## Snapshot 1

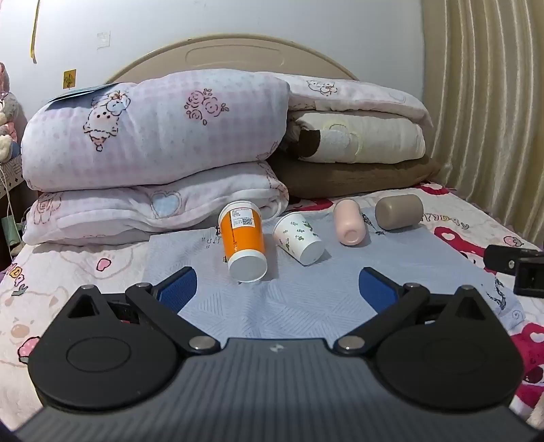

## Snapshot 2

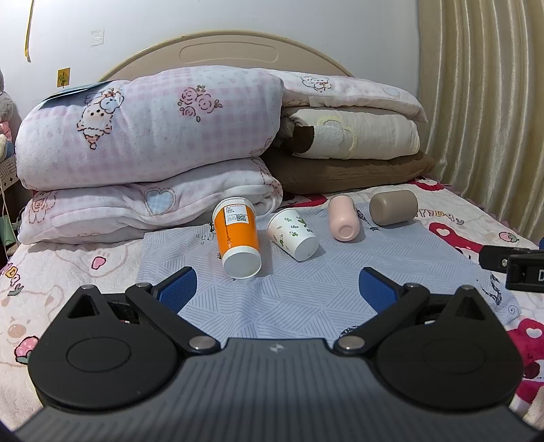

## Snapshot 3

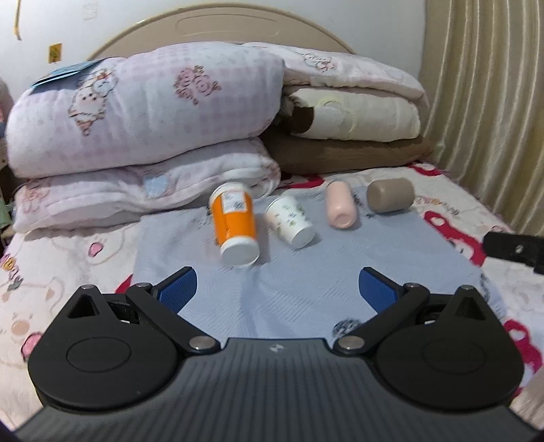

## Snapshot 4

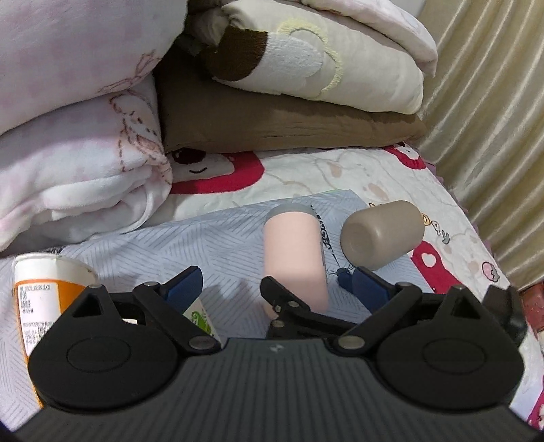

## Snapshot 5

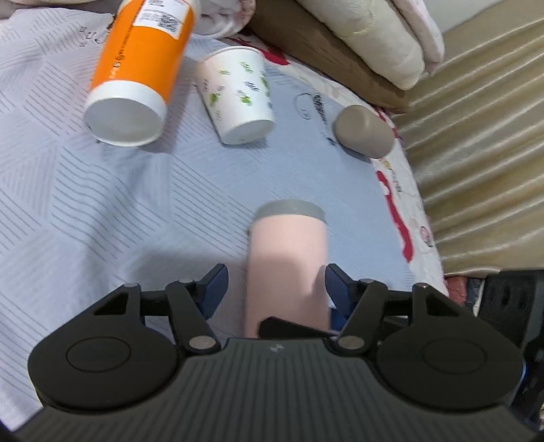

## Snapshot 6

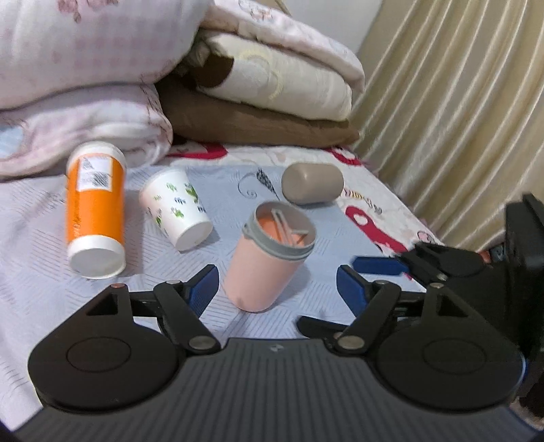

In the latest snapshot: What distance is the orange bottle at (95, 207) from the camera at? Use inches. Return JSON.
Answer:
{"estimate_in": 7.8}
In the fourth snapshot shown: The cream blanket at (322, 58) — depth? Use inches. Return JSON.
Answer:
{"estimate_in": 12.1}
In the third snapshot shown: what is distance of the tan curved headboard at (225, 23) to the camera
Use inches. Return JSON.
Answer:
{"estimate_in": 30.3}
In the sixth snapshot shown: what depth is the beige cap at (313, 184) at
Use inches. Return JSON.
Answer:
{"estimate_in": 17.2}
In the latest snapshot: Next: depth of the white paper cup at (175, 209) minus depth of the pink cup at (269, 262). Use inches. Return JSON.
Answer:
{"estimate_in": 2.4}
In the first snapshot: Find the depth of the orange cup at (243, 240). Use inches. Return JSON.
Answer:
{"estimate_in": 15.5}
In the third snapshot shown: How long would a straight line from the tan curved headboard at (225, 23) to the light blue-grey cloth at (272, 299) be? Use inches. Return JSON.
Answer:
{"estimate_in": 37.9}
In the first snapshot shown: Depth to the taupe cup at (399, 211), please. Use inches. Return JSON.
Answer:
{"estimate_in": 20.4}
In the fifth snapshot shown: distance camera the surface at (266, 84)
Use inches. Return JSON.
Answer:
{"estimate_in": 8.6}
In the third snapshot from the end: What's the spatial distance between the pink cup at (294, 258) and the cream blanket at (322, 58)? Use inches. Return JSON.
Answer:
{"estimate_in": 10.9}
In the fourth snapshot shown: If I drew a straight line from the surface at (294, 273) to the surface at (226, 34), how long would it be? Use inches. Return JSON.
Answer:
{"estimate_in": 11.1}
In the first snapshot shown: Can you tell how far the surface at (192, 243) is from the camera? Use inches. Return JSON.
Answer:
{"estimate_in": 19.2}
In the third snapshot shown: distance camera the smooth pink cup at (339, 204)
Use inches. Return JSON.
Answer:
{"estimate_in": 19.3}
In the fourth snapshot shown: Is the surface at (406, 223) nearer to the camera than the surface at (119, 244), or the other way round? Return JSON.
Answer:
{"estimate": "surface at (119, 244)"}
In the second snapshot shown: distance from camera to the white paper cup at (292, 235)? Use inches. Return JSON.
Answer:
{"estimate_in": 17.0}
